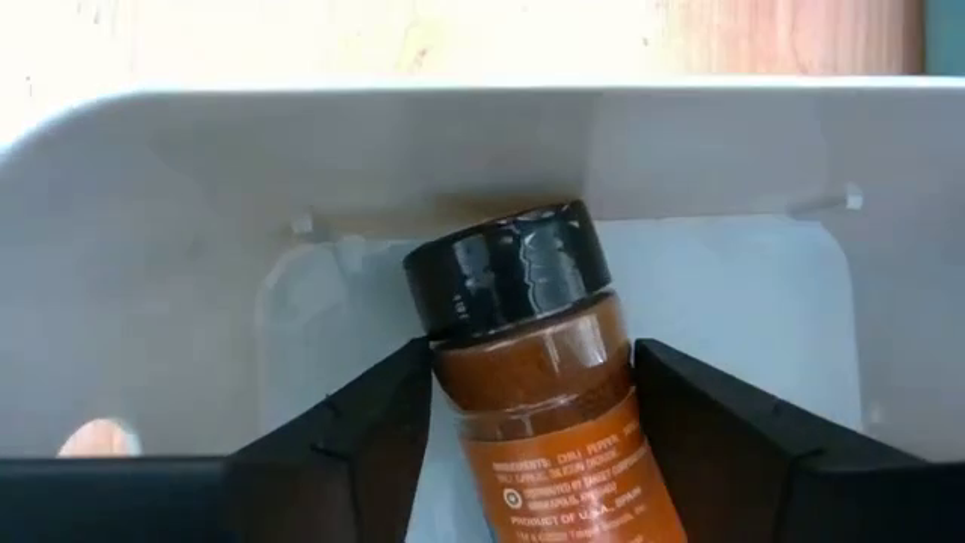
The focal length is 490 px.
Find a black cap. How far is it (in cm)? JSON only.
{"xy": [517, 266], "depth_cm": 9.3}
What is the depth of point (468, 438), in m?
0.100
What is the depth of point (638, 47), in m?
0.147
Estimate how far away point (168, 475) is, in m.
0.035
